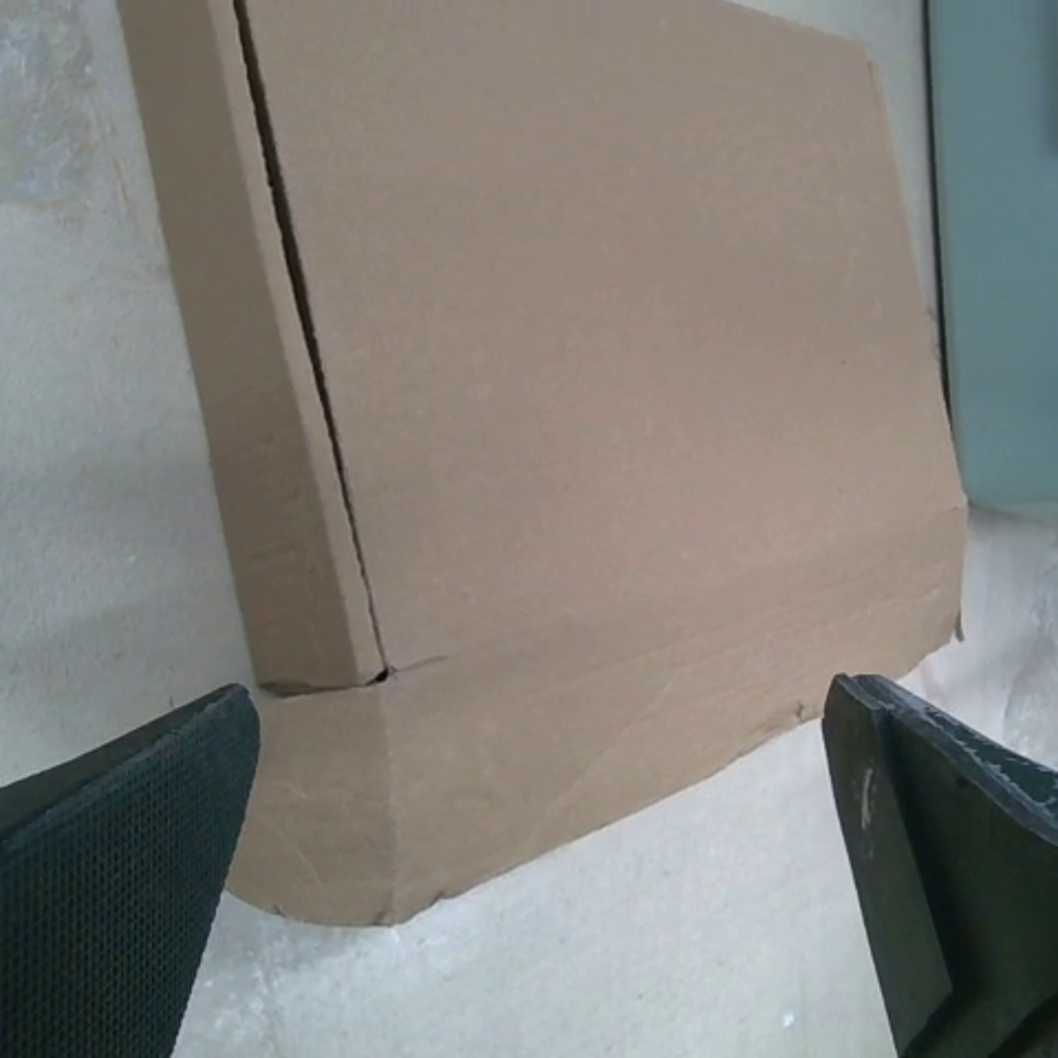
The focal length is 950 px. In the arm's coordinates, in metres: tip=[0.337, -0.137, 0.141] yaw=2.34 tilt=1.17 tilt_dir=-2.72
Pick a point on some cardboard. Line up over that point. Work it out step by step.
Cardboard: pixel (560, 347)
Going straight down, the gripper lands at: (361, 702)
Gap right in the picture ~ 0.048 m
Gap up in the picture ~ 0.091 m
Picture right, in the arm's axes = (cos(yaw), sin(yaw)) = (cos(2.34), sin(2.34)) = (-0.696, 0.718)
Picture up, in the arm's axes = (-sin(yaw), cos(yaw)) = (-0.718, -0.696)
Move = gap right * picture right + gap up * picture up = 0.048 * (-0.696, 0.718) + 0.091 * (-0.718, -0.696) = (-0.099, -0.029) m
New position = tip + move = (0.337, -0.137) + (-0.099, -0.029) = (0.238, -0.166) m
Distance to move = sqrt((-0.099)**2 + (-0.029)**2) = 0.103 m
Already lined up (within 0.02 m)? 0.103 >= 0.02, so no
